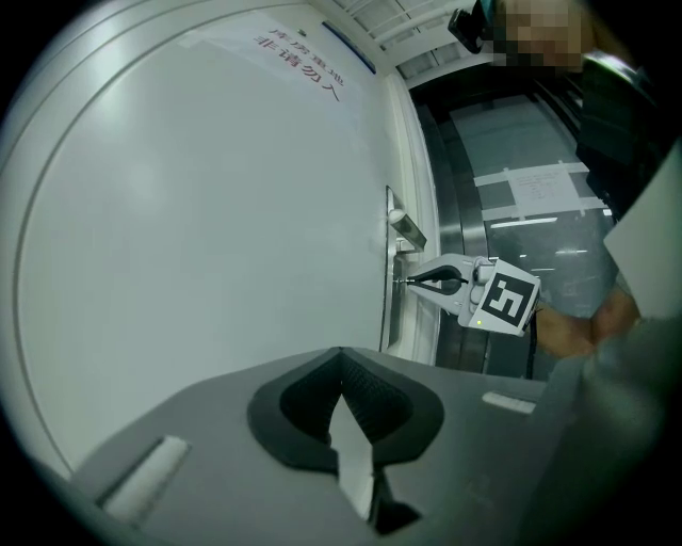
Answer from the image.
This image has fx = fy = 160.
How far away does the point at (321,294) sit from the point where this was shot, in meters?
0.181 metres
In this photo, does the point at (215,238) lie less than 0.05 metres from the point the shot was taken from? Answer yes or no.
no
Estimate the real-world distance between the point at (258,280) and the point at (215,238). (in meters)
0.050 metres
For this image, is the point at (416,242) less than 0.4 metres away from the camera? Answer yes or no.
yes
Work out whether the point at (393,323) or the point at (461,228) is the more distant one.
the point at (461,228)
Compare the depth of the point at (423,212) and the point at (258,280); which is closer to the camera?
the point at (258,280)
